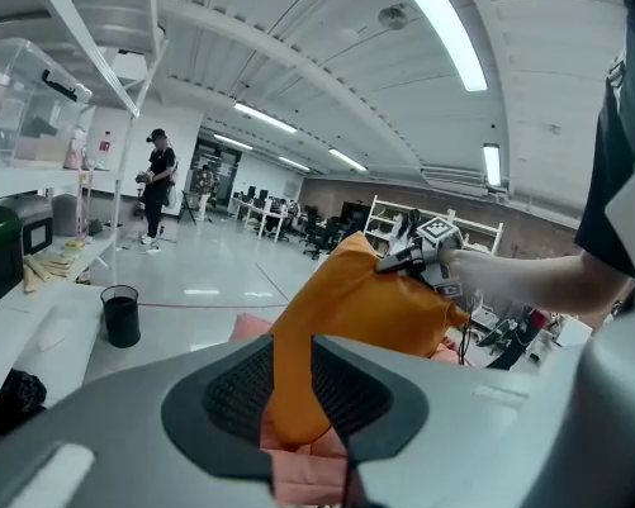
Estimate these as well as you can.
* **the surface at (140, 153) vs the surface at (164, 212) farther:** The surface at (164, 212).
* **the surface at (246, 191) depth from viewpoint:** 5.26 metres.
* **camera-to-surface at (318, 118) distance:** 3.20 metres.
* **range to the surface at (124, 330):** 0.78 metres.
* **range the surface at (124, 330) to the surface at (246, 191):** 5.15 metres.
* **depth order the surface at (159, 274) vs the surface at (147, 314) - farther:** The surface at (159, 274).
